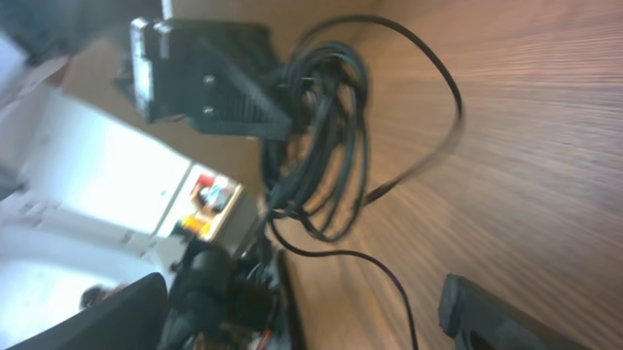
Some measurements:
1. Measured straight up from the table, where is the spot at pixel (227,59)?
roughly 0.220 meters
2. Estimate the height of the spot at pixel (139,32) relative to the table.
roughly 0.269 meters
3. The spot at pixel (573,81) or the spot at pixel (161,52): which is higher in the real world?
the spot at pixel (161,52)
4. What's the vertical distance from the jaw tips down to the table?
roughly 0.163 meters
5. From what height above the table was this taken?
roughly 0.209 meters
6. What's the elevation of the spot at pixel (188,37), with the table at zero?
roughly 0.245 meters
